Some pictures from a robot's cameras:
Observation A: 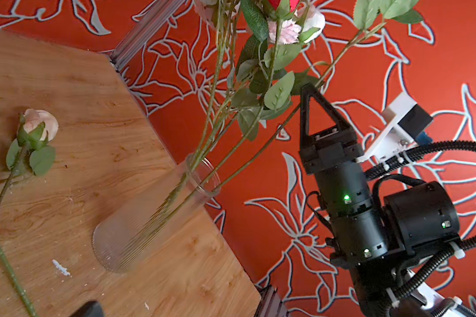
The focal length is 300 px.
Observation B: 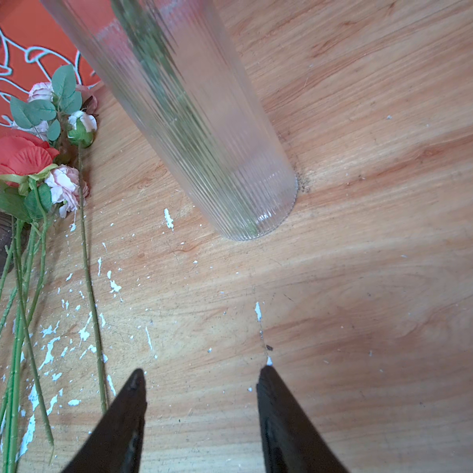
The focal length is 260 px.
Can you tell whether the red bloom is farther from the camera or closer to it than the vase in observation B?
Farther.
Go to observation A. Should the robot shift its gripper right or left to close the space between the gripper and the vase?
Left.
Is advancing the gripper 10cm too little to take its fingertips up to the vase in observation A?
Yes.
